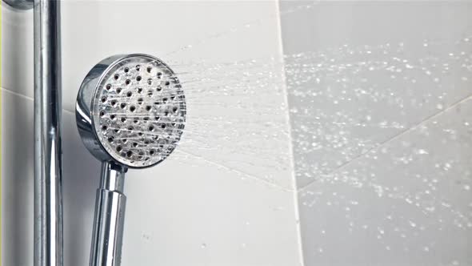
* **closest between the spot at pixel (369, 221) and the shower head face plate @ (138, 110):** shower head face plate @ (138, 110)
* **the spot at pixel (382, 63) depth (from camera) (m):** 0.979
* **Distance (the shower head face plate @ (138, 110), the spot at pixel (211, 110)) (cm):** 21.8
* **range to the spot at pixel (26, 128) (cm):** 84.0
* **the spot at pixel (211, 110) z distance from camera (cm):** 100.8
